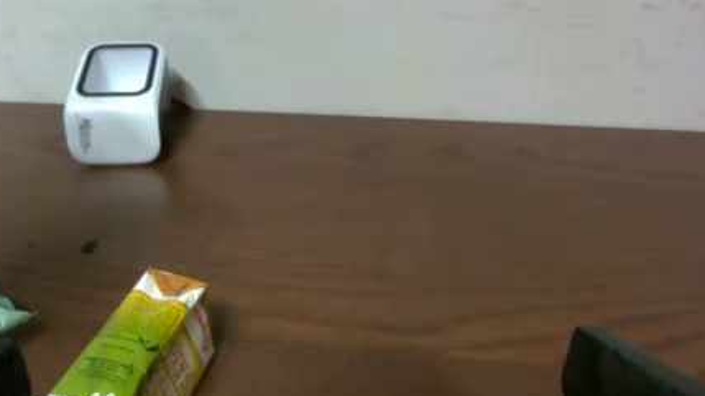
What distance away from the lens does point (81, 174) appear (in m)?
0.473

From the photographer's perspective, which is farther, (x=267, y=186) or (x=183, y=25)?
(x=183, y=25)

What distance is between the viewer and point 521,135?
0.587 meters

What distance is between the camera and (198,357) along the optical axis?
27.8 cm

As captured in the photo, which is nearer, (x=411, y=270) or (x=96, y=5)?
(x=411, y=270)

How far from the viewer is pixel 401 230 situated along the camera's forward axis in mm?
426

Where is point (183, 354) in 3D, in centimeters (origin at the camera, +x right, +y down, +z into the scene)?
(-8.5, 7.8, 26.1)

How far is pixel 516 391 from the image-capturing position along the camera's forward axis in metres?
0.305

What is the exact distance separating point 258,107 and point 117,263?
0.964 feet

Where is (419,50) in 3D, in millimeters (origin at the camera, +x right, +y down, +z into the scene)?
(70, -157, 575)

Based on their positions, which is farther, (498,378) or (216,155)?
(216,155)

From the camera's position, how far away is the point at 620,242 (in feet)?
1.419

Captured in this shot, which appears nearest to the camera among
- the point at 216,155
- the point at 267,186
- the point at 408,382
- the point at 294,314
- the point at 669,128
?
the point at 408,382

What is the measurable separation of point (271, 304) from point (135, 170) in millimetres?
226

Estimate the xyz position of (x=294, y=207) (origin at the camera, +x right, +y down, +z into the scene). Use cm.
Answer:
(-4.9, 0.8, 44.5)

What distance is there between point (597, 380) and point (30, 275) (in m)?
0.374

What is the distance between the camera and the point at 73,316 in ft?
1.061

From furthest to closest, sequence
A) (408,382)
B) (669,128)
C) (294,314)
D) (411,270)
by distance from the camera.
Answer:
(669,128)
(411,270)
(294,314)
(408,382)

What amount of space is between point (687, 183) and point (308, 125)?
36.1cm

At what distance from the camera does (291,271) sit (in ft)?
1.236

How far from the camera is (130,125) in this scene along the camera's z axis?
1.534 feet

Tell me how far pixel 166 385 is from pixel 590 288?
28.6 centimetres

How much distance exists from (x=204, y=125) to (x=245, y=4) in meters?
0.137
